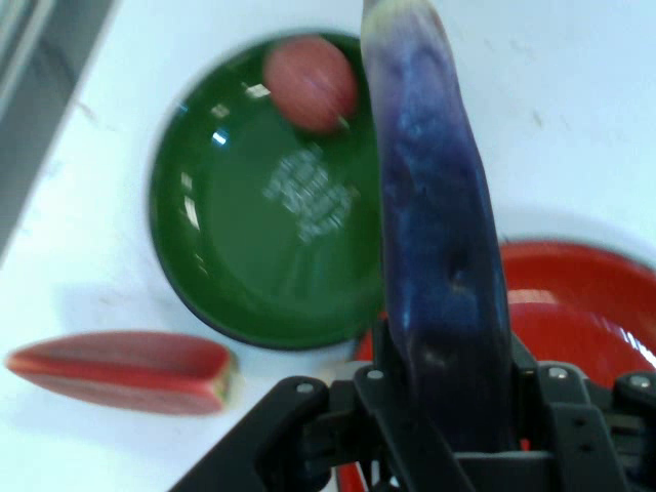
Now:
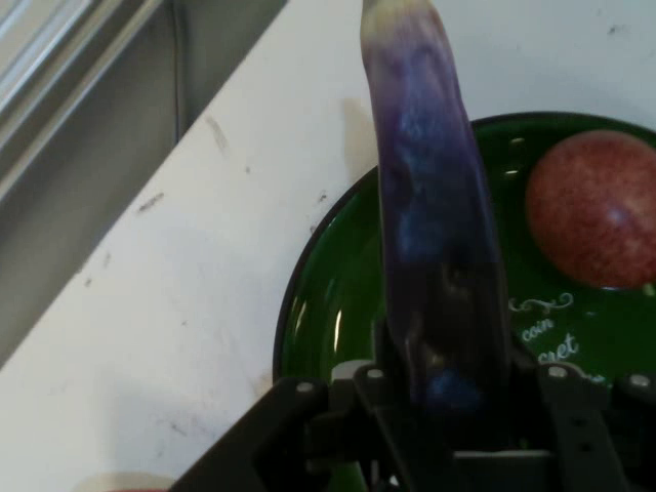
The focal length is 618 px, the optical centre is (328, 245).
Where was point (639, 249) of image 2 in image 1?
[322, 97]
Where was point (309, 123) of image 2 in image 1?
[147, 90]
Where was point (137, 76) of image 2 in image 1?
[34, 102]
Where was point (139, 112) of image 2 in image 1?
[43, 129]
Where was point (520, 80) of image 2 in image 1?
[271, 29]
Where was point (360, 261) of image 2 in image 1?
[192, 162]
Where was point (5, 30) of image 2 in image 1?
out of view
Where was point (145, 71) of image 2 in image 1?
[39, 97]
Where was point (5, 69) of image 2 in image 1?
out of view
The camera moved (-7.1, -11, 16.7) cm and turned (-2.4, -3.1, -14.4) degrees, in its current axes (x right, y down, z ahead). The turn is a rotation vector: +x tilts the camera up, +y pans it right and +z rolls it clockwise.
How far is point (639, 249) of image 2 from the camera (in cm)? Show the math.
In image 1: (322, 97)
Lens distortion: small
Corrected for the turn = (322, 97) rotated by (2.4, 3.1, 14.4) degrees = (396, 77)
Disparity in x = 396 − 639 = -243 px
Pixels from centre = 396 − 328 = 68 px
Depth = (focal length × move right − pixels from centre × move ahead) ÷ disparity = (618 × (-7.1) − 68 × 16.7) ÷ (-243) = (-4387.8 − 1135.6) ÷ (-243) = -5523.4 ÷ (-243) = 22.7 cm
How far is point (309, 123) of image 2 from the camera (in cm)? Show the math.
In image 1: (147, 90)
Lens distortion: small
Corrected for the turn = (147, 90) rotated by (2.4, 3.1, 14.4) degrees = (228, 28)
Disparity in y = 28 − 123 = -95 px
Pixels from centre = 28 − 245 = -217 px
Depth = (focal length × move down − pixels from centre × move ahead) ÷ disparity = (618 × (-11) − (-217) × 16.7) ÷ (-95) = (-6798 − (-3623.9)) ÷ (-95) = -3174.1 ÷ (-95) = 33.4 cm
